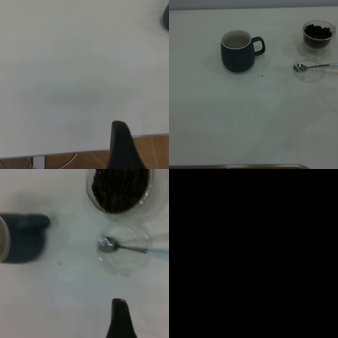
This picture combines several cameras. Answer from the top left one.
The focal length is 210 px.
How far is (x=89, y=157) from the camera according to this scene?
1.334m

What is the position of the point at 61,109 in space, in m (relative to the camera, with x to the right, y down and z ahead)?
(-0.052, 0.055, 0.475)

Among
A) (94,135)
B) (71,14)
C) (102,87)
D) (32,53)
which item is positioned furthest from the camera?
(71,14)

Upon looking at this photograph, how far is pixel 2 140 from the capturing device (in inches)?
17.48

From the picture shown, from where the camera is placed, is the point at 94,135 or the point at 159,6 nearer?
the point at 94,135

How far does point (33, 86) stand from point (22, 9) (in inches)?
9.56

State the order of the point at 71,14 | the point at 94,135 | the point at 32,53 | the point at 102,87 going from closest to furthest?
the point at 94,135 → the point at 102,87 → the point at 32,53 → the point at 71,14

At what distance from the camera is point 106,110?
1.561 feet

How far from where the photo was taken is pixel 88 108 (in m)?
0.476

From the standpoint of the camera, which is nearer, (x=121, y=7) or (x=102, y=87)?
(x=102, y=87)

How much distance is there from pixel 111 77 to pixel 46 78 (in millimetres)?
152

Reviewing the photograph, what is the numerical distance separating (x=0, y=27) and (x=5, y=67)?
125mm

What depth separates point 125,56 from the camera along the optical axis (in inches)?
21.20

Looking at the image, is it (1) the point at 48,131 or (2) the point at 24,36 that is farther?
(2) the point at 24,36

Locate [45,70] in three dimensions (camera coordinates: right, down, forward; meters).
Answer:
(-0.095, -0.034, 0.517)

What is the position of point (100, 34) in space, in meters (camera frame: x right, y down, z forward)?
(0.041, -0.130, 0.566)

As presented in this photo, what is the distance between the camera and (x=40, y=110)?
0.473m

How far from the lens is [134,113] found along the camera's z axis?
0.473m

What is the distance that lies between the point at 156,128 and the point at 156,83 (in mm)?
106

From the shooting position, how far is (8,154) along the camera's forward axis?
1.423ft

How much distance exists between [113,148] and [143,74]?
44.3 cm

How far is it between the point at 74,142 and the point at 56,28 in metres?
0.301

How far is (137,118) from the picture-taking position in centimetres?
46.9
